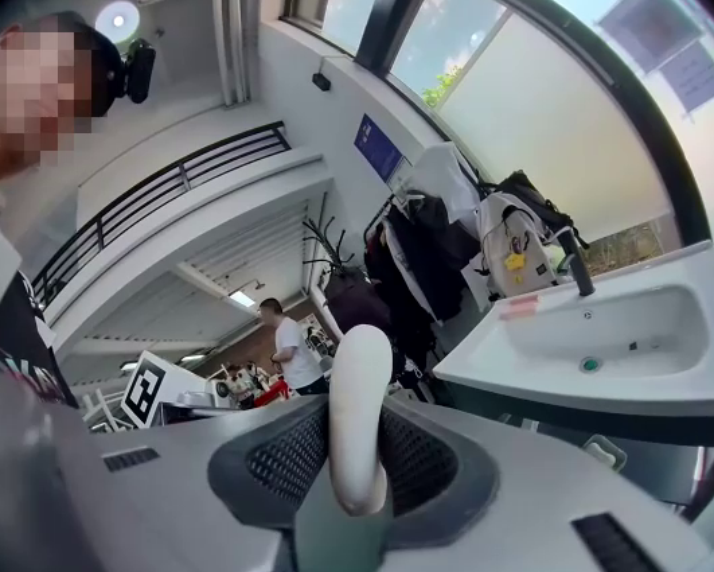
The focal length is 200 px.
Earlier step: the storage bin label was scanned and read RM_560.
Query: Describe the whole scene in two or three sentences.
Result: A wide-angle view from a gripper shows a smooth, white, elongated object in front of the camera, inside a bright room with an upper level and railing. On the right there is a washbasin beneath large windows, with bags and dark clothes hanging nearby. One person is close to the camera at the left, and others are in the background.
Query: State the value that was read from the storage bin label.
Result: The storage bin label read RM_560.
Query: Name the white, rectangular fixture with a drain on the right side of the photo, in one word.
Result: Sink
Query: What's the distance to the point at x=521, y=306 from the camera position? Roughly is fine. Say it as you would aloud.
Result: Two feet.
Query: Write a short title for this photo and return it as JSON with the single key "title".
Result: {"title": "Gripper View of a Bright Indoor Workspace"}
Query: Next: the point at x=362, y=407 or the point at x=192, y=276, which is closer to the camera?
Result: The point at x=362, y=407.
